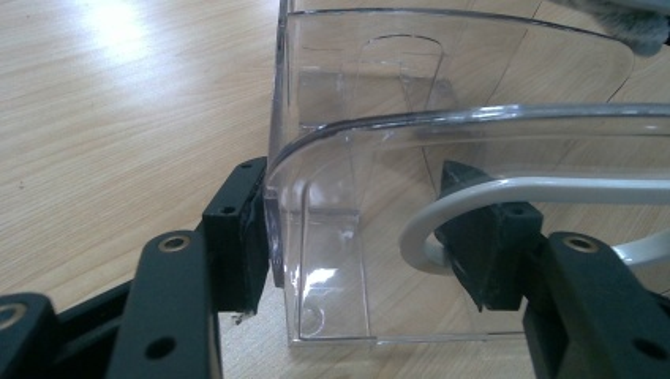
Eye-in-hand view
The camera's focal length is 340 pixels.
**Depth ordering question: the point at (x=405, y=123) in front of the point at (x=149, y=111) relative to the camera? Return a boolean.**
true

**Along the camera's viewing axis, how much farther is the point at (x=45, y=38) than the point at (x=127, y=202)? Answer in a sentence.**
Seen from the camera, the point at (x=45, y=38) lies further off than the point at (x=127, y=202) by about 95 mm.

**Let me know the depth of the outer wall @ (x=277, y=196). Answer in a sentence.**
The distance between the lens and the outer wall @ (x=277, y=196) is 89 mm.

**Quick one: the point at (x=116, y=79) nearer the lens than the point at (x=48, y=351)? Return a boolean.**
false

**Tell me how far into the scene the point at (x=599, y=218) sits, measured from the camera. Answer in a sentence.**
Relative to the camera, the point at (x=599, y=218) sits at a depth of 231 mm.

